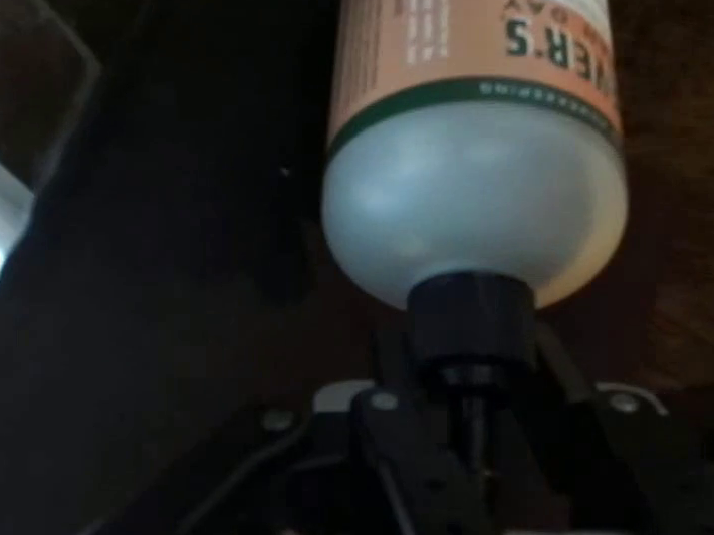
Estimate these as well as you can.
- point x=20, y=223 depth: 17 centimeters
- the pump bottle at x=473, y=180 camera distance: 14 centimeters
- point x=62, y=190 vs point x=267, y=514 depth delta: 4 centimeters
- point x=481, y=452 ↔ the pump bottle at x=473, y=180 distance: 5 centimeters
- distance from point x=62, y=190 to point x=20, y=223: 2 centimeters
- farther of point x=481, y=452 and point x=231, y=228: Point x=231, y=228
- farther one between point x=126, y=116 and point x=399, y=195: Point x=126, y=116
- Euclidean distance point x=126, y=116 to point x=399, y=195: 7 centimeters
